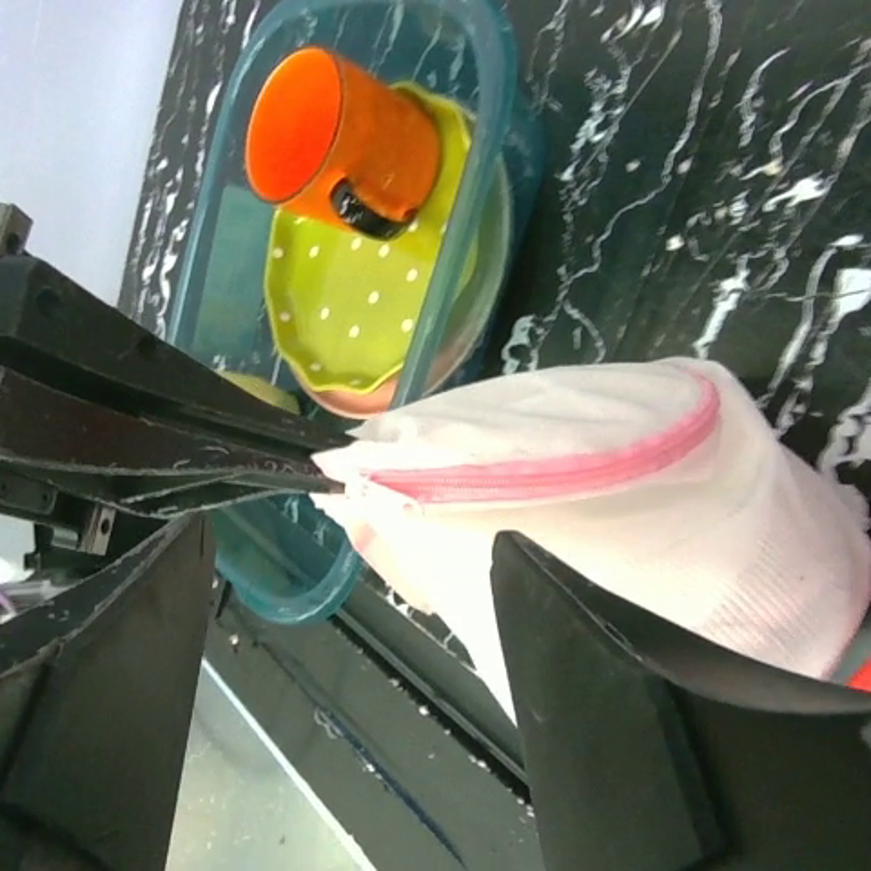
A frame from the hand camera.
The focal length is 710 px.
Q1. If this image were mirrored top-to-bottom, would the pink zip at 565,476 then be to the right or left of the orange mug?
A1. Right

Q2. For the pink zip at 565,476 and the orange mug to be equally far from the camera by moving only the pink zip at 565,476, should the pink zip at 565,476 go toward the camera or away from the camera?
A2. Away from the camera

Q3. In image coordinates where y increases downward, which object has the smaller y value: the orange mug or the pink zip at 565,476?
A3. The orange mug

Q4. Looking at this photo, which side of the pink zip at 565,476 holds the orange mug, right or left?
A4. Left

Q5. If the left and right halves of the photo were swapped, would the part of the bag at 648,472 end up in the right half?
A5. No

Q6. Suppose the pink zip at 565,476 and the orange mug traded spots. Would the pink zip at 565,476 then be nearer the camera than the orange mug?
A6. No

